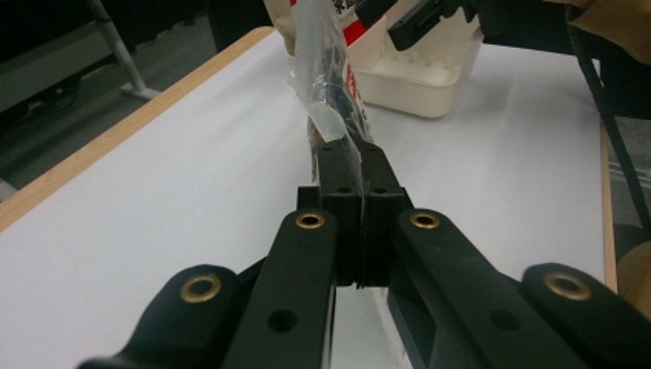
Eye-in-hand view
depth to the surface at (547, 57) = 47.7 centimeters
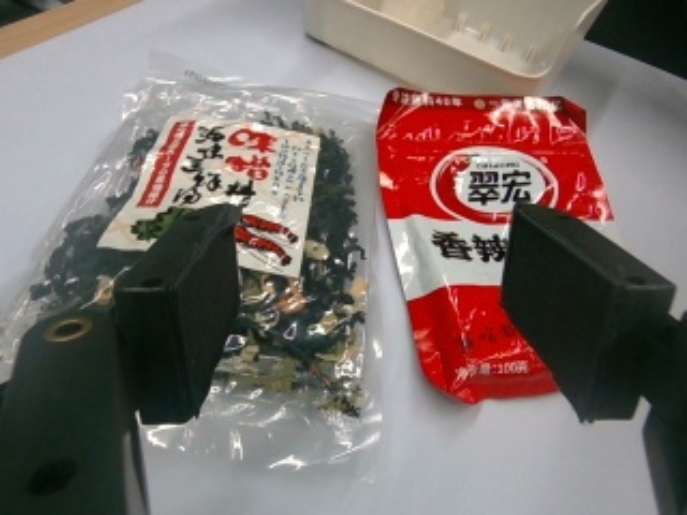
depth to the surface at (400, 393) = 22.9 centimeters
